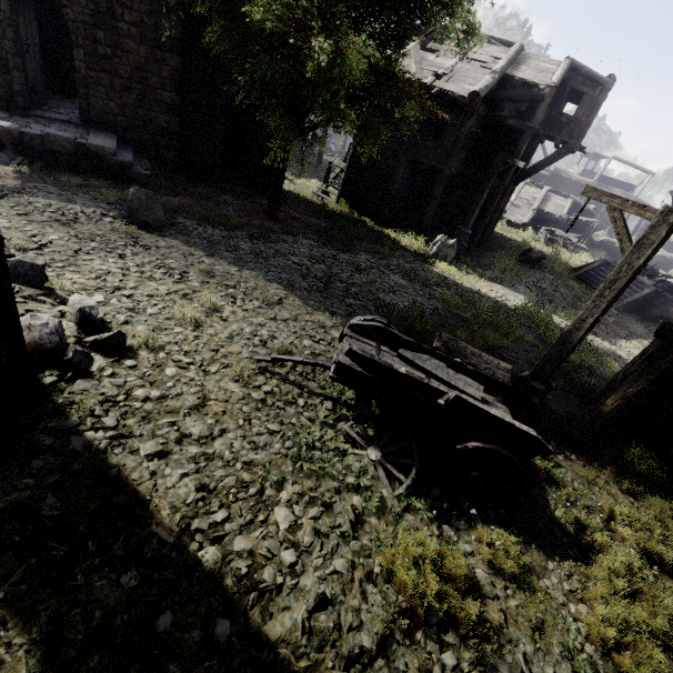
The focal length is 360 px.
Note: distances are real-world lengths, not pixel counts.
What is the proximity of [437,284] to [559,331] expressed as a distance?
4.54m

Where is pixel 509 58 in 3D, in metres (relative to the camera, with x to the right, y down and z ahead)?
(8.14, -13.13, 16.59)

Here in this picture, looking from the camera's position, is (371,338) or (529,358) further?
(529,358)

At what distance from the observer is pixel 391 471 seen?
475cm

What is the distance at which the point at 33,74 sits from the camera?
1235 centimetres

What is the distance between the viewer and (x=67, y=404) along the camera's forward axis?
4072 millimetres

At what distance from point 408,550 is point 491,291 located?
13.4 meters

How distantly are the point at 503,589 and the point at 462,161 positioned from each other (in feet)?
65.2

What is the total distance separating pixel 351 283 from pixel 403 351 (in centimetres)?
516

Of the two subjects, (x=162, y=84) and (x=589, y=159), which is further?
(x=589, y=159)

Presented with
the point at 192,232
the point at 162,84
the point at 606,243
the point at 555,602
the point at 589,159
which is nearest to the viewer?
the point at 555,602

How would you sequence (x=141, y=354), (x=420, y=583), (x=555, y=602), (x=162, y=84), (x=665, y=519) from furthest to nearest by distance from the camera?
(x=162, y=84), (x=665, y=519), (x=141, y=354), (x=555, y=602), (x=420, y=583)

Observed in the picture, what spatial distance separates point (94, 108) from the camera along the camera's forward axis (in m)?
13.0

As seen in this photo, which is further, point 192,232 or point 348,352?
point 192,232

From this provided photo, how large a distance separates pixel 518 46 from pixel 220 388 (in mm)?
22008

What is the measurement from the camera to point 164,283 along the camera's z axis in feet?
23.6

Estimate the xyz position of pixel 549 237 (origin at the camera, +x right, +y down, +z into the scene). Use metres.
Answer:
(18.88, -8.85, 31.53)

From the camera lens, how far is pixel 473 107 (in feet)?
51.7

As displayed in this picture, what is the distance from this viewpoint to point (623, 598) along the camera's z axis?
4.29 metres

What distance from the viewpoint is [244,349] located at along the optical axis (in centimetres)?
615

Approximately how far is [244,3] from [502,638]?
40.9 feet

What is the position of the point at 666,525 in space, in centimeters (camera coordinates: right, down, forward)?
(548, 314, 597)

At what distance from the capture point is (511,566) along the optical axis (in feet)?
13.9
